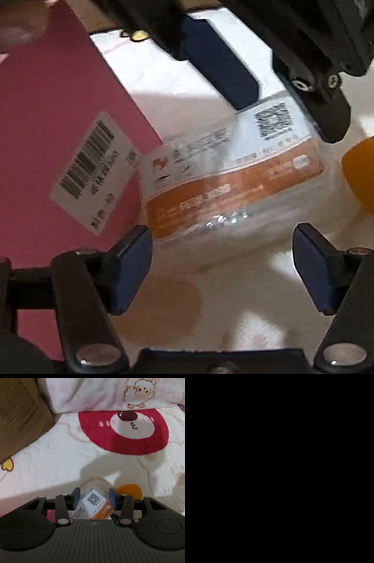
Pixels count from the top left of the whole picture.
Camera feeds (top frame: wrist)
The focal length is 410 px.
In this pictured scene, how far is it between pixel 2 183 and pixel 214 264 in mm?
95

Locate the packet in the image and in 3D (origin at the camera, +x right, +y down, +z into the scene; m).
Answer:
(233,184), at (0.019, -0.001, 0.170)

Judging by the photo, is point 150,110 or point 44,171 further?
point 150,110

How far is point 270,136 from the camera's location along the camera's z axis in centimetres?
17.0

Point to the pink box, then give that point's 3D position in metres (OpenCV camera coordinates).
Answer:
(9, 178), at (-0.070, -0.002, 0.154)

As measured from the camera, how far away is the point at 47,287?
0.091 metres

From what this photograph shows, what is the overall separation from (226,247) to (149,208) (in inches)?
1.54

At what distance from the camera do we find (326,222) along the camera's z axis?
15.9 cm

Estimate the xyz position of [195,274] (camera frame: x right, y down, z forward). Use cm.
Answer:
(0.3, 3.9, 18.5)

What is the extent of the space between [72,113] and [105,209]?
5.0 centimetres

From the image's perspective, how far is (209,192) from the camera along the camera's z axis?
174mm

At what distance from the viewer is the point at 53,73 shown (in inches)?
6.40

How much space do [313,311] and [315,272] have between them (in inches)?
2.17

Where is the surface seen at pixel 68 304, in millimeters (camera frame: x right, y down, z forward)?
(-23, 23, 76)

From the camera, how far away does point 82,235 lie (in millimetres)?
189

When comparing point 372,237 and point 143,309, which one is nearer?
point 372,237

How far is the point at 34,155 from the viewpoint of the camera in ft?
0.529

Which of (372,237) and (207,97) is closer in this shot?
(372,237)

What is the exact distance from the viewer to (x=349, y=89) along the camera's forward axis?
0.199 m
